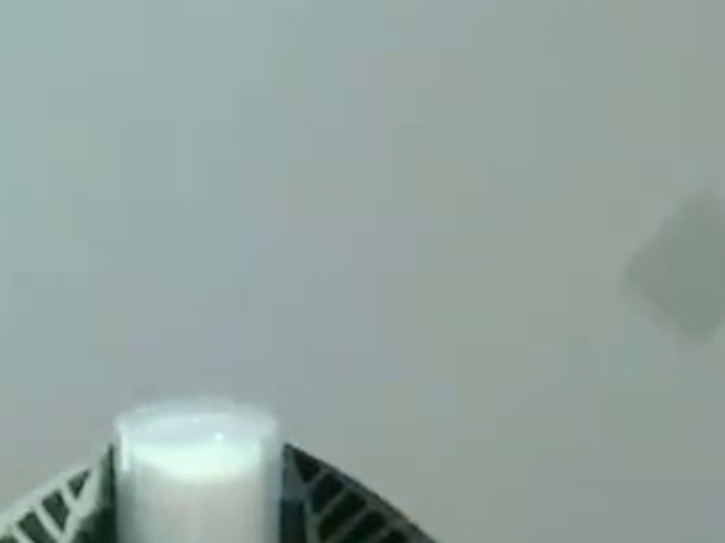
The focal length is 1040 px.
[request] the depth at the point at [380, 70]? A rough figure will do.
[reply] 21in or so.
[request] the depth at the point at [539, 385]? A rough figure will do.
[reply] 22in or so.
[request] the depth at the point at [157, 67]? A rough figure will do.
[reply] 21in or so.
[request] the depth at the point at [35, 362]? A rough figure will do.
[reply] 22in or so.
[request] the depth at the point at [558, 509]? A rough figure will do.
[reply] 23in or so.
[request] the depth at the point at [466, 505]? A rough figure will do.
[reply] 23in or so.
